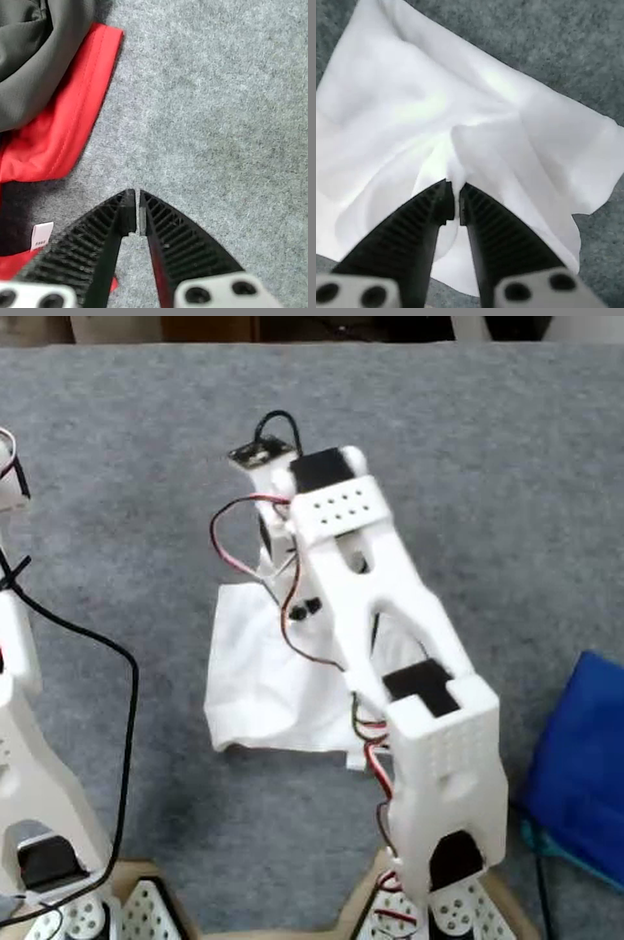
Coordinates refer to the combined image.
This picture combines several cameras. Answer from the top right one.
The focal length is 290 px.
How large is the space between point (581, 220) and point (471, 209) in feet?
0.366

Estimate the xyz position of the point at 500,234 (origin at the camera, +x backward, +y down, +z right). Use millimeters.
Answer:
(-97, 27, 10)

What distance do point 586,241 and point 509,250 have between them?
0.136 metres

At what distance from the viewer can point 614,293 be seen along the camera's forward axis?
23.3cm

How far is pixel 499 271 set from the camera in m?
0.083

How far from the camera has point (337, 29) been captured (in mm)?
141

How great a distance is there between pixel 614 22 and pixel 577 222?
0.406ft

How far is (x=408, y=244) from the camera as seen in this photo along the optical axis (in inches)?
3.63

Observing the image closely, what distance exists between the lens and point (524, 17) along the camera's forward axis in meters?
0.132

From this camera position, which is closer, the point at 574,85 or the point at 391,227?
the point at 391,227

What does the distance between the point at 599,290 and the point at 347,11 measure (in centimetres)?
25.5

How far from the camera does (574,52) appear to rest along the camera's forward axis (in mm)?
139

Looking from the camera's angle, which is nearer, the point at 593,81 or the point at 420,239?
the point at 420,239

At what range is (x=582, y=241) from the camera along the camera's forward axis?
20.4 cm

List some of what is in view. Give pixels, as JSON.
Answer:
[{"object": "crumpled white fabric shirt", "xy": [399, 108]}]

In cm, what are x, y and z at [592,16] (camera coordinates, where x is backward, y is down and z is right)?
(-13.0, -6.2, 5.5)

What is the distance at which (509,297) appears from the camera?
74 millimetres

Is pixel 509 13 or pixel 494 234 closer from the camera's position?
pixel 494 234
